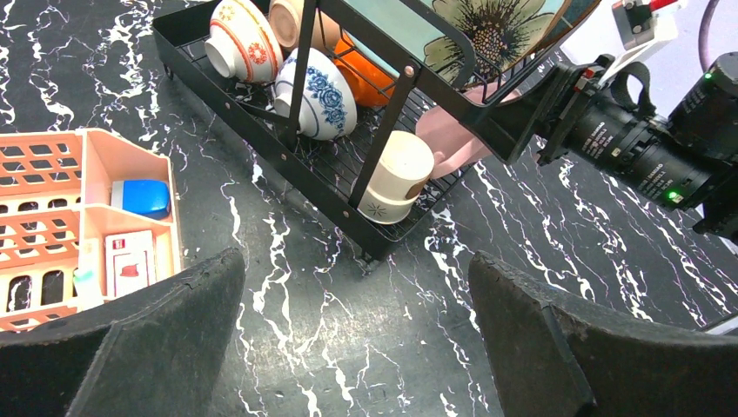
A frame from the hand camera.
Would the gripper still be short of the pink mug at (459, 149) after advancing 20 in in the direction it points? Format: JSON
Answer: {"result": false}
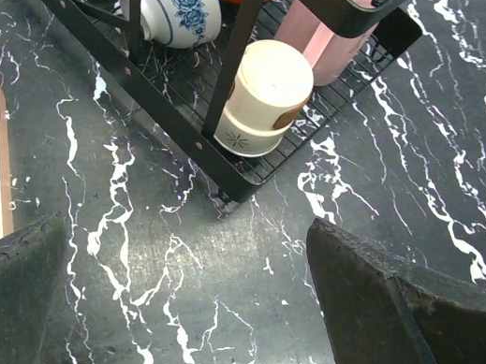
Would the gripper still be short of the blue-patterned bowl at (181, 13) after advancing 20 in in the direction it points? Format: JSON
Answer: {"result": false}
